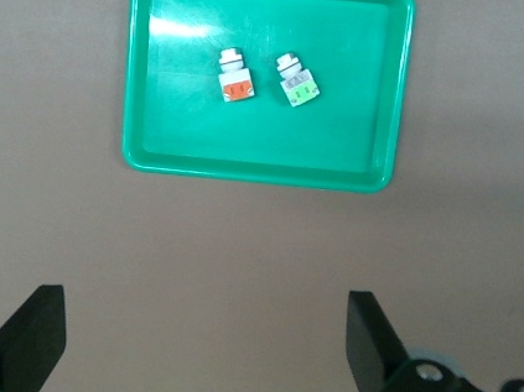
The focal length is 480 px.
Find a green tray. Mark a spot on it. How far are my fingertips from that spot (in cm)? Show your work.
Where the fingertips would meet: at (206, 318), depth ≈ 16.4 cm
Green tray: at (347, 27), depth ≈ 59.1 cm
Ahead = object depth − fingertip depth = 59.1 − 16.4 = 42.7 cm
Right of the fingertips ≈ 14.7 cm
Down from the fingertips ≈ -19.8 cm
Distance = √(ahead² + right² + down²) = √(42.7² + 14.7² + (-19.8)²) = 49.3 cm
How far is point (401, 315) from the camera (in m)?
0.65
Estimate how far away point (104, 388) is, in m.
0.68
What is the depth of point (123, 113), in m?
0.61
